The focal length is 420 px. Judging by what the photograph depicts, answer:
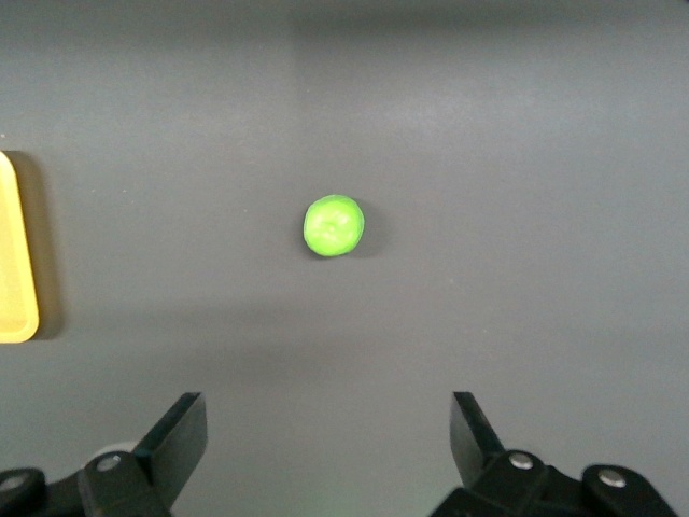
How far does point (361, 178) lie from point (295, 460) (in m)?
0.43

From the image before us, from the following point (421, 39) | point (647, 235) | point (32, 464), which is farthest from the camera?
point (32, 464)

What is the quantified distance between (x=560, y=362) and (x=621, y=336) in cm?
9.0

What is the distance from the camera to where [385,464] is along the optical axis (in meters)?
0.62

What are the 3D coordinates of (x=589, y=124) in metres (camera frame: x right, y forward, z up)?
(0.307, 0.524, 0.172)

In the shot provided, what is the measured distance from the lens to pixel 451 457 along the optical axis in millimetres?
615

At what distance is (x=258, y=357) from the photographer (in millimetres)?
594

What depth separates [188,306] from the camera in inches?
22.97

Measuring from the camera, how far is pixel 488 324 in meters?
0.58

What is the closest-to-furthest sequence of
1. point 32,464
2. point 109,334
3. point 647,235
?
point 647,235 < point 109,334 < point 32,464

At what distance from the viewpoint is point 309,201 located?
0.55 m

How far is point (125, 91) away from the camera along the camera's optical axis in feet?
1.75

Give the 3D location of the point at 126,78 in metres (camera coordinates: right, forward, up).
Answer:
(-0.283, 0.529, 0.234)

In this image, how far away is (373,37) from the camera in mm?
513

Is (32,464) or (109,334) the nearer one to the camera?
(109,334)

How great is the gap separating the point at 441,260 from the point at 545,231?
0.463 ft

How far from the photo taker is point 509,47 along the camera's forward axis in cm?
51.0

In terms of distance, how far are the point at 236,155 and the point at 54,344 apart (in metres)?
0.39

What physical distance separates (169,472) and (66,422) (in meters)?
0.65

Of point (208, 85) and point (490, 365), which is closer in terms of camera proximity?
point (208, 85)

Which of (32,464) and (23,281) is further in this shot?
(32,464)

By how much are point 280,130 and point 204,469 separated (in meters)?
0.51

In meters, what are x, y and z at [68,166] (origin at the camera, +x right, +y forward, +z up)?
(-0.373, 0.552, 0.126)
